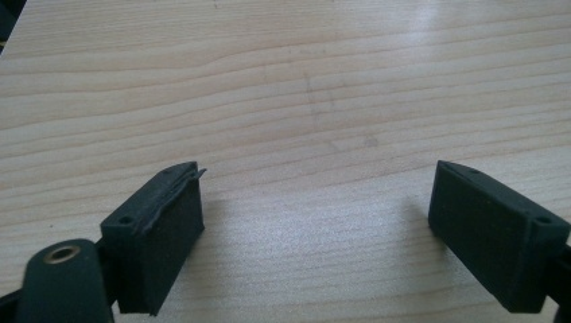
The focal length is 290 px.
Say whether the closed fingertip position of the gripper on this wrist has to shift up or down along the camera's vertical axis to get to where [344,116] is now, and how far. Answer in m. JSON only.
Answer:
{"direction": "up", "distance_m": 0.028}

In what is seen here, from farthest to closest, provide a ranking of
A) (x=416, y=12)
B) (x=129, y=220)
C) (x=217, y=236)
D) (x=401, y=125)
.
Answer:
1. (x=416, y=12)
2. (x=401, y=125)
3. (x=217, y=236)
4. (x=129, y=220)

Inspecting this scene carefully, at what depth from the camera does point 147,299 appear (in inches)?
2.49

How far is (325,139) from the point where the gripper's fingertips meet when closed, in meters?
0.023

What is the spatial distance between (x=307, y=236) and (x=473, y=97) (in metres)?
0.102

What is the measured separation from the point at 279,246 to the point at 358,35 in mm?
115

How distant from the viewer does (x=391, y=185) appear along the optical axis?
4.61 inches

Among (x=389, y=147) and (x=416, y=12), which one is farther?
(x=416, y=12)

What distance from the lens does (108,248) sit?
0.061 m

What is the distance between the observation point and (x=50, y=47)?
0.152m

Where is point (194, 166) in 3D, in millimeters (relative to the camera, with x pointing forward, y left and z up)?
(91, 28, -1)

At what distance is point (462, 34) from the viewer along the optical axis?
0.153 meters

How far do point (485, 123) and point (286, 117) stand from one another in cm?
8.9

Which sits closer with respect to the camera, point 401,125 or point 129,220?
point 129,220

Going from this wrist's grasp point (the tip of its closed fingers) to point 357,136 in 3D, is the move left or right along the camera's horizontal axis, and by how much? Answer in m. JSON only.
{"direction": "right", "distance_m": 0.022}

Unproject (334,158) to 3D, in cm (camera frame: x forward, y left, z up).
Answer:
(12.3, -2.0, 0.2)

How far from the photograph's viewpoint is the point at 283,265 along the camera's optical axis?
4.10 inches

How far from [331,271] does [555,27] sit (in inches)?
6.89

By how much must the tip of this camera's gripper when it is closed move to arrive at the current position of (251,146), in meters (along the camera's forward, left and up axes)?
(0.012, 0.024, 0.014)

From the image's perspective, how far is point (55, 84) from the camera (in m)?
0.141

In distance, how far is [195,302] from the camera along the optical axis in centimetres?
9.9

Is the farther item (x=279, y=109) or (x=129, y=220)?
(x=279, y=109)

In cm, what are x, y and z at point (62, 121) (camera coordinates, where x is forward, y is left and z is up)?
(13.2, 10.1, 1.8)

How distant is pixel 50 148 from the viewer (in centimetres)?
12.6

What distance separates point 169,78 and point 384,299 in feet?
0.435

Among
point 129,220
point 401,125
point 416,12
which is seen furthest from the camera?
point 416,12

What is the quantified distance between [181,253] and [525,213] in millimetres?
84
